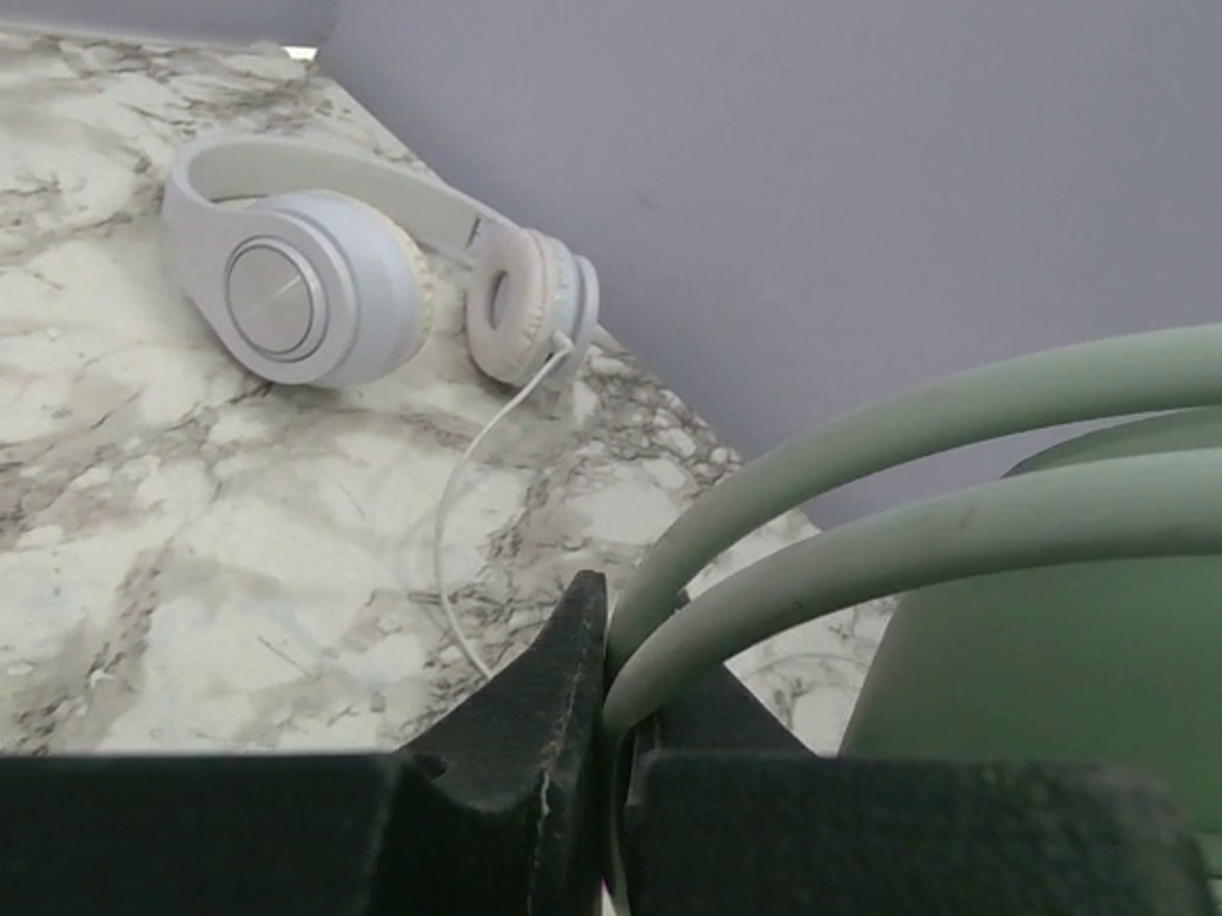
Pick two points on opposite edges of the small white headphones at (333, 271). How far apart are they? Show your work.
True span: about 19.2 cm
Edge pixels: (166, 238), (595, 324)
Span in pixels = sqrt((595 - 166)^2 + (324 - 238)^2) = 438 px
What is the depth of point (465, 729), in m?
0.084
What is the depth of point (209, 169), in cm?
43.1
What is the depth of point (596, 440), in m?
0.511
